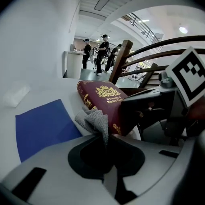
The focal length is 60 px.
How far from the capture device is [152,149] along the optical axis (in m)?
0.039

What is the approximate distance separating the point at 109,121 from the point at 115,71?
4.482 feet

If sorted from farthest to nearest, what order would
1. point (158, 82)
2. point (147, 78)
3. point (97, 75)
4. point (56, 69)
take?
1. point (97, 75)
2. point (147, 78)
3. point (158, 82)
4. point (56, 69)

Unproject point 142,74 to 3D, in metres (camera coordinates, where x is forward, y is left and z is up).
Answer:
(3.366, -2.625, 1.886)

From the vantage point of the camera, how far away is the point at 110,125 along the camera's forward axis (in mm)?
119

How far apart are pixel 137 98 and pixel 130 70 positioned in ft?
13.975

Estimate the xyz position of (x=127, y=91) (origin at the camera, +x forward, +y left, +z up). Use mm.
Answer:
(1185, -507, 220)

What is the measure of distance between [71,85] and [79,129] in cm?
20.9

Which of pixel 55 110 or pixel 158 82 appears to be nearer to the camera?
pixel 55 110

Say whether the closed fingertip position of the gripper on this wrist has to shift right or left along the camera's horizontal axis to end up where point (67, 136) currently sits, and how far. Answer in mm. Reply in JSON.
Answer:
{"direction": "left", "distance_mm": 84}

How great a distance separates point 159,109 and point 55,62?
132.5cm

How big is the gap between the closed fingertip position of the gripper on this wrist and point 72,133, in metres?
0.076

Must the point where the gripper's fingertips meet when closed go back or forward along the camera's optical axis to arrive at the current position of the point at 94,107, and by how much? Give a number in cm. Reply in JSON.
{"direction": "forward", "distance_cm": 3.5}

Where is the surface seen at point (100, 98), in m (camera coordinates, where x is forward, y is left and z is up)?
(0.167, 0.005, 0.011)

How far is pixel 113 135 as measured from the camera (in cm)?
8.8

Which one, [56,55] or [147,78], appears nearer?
[56,55]

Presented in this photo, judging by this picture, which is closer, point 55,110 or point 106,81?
point 55,110

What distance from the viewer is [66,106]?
163 millimetres

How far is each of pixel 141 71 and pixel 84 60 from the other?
281.2 cm

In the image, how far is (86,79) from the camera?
181.5 centimetres

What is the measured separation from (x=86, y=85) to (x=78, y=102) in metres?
0.064

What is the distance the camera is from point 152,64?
1.448 m

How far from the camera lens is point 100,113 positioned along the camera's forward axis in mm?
115

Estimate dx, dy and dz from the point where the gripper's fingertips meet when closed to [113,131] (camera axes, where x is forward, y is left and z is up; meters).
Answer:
(0.013, -0.012, -0.008)

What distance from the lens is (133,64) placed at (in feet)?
2.990

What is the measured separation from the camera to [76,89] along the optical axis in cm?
23.8

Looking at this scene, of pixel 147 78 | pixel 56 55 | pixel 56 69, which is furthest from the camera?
pixel 147 78
